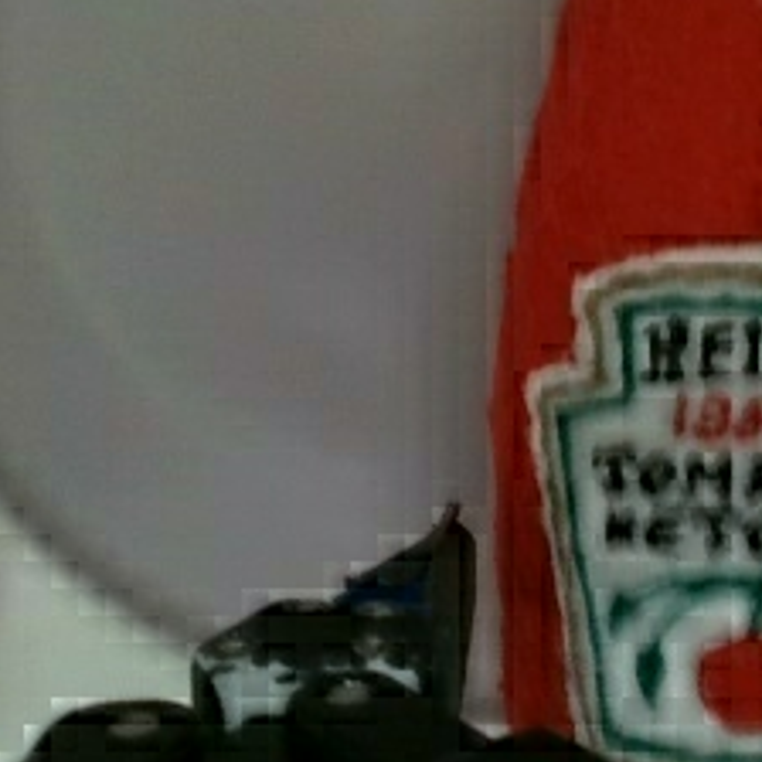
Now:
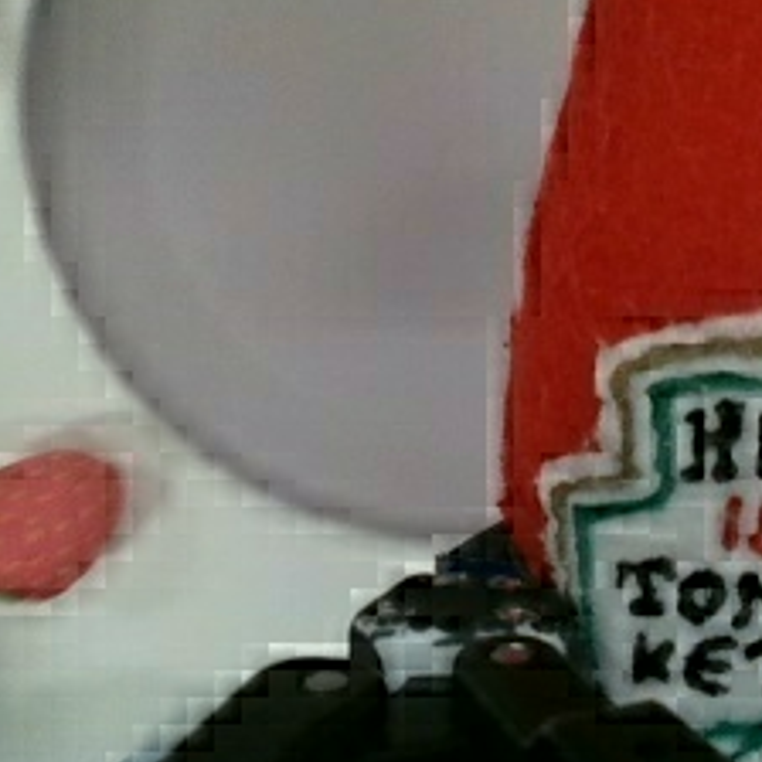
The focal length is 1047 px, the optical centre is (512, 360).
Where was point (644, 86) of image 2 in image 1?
moved
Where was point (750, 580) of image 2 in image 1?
moved
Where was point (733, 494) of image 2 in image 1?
moved
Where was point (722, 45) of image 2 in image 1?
moved
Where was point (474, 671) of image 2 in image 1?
on the gripper
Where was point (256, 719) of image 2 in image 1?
on the gripper
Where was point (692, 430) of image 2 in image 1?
moved
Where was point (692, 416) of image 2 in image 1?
moved
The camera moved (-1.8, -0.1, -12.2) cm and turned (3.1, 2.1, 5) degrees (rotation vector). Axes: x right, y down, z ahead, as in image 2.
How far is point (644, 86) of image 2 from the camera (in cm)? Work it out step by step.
Match in image 1: it moved, so can't triangulate
Estimated depth ≈ 13.4 cm
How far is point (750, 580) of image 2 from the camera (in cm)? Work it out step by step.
Match in image 1: it moved, so can't triangulate
Estimated depth ≈ 12.6 cm
